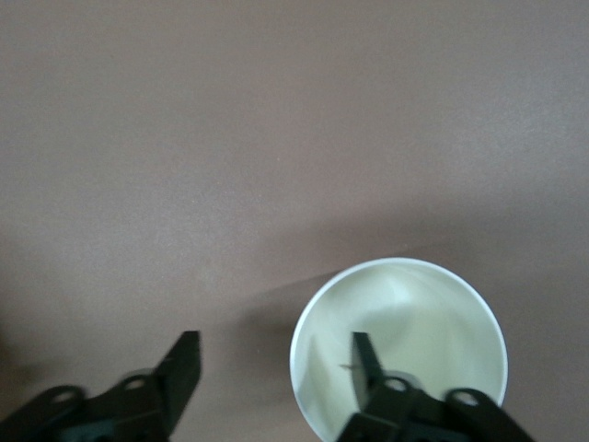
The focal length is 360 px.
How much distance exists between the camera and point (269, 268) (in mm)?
212

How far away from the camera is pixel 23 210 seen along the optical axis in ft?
0.725

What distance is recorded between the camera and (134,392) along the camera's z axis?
10.8 cm

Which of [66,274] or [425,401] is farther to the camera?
[66,274]

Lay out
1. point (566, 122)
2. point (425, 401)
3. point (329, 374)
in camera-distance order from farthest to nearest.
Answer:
point (566, 122) → point (329, 374) → point (425, 401)

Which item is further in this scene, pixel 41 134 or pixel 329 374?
pixel 41 134

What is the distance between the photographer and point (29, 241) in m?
0.220

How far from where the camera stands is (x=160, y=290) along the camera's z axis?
0.706 feet

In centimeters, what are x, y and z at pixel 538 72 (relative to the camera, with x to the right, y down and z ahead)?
(14.1, -8.9, 20.7)

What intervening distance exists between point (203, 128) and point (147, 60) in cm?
5.6

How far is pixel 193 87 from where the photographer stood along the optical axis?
21.7 centimetres

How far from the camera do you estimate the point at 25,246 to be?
0.220m

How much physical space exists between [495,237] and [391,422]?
0.498 feet

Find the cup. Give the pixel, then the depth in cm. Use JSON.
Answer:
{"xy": [425, 302], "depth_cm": 19.2}

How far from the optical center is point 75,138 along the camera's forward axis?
8.68 inches

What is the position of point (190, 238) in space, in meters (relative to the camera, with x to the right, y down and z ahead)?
(-0.065, 0.008, 0.215)

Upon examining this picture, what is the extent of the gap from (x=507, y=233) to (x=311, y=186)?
11.7 centimetres

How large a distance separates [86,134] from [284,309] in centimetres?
16.4
